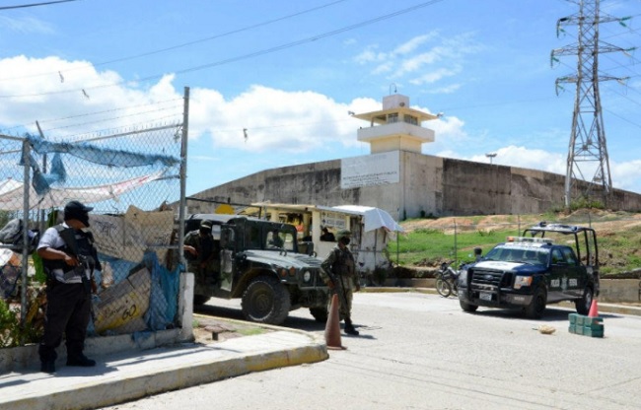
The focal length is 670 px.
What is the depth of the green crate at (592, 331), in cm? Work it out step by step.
Endpoints: (583, 331), (604, 331)
True size: about 37.9 cm
Size in the image = 604 - 583 = 21 px
Distance = focal length * true size / size in the image = 670 * 37.9 / 21 = 1209.2 cm
